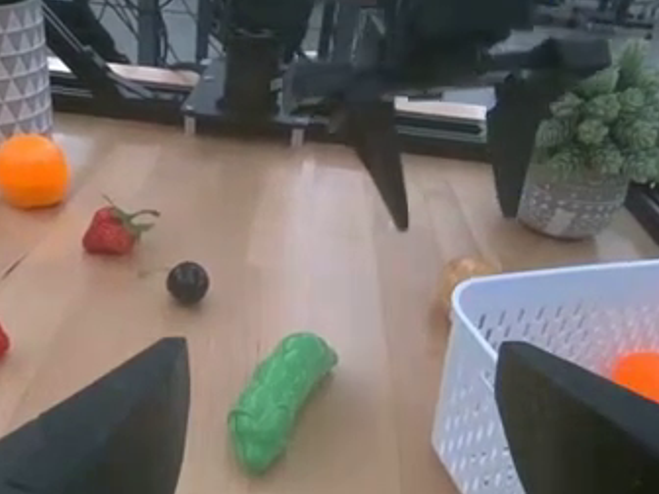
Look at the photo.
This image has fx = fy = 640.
Question: What depth would a depth sensor at the camera report for the spot at pixel [597, 36]?
[1] 19.4cm
[2] 37.8cm
Answer: 2

Question: Kindly provide the distance between the spot at pixel [597, 36] and the spot at pixel [634, 300].
[1] 15.3cm
[2] 8.4cm
Answer: 1

Question: what's the real distance the spot at pixel [185, 296] to the spot at pixel [97, 224]
[1] 8.7cm
[2] 5.6cm
Answer: 1

Question: How far are the spot at pixel [540, 375] and the spot at pixel [165, 367] from each other?
[1] 11.4cm
[2] 5.4cm
Answer: 2

Question: Looking at this photo, would you say the spot at pixel [185, 296] is nearer to the camera than the spot at pixel [540, 375]?
[1] Yes
[2] No
Answer: 2

Question: How far from the camera would you say the spot at pixel [634, 300] is?
[1] 8.9cm
[2] 33.5cm
[3] 17.3cm
[4] 4.6cm
Answer: 2

Question: the spot at pixel [165, 367] vs the spot at pixel [565, 332], which is further away
[1] the spot at pixel [565, 332]
[2] the spot at pixel [165, 367]
Answer: 1

Question: What's the camera depth reading for the spot at pixel [97, 224]?
[1] 61.0cm
[2] 28.0cm
[3] 41.3cm
Answer: 3

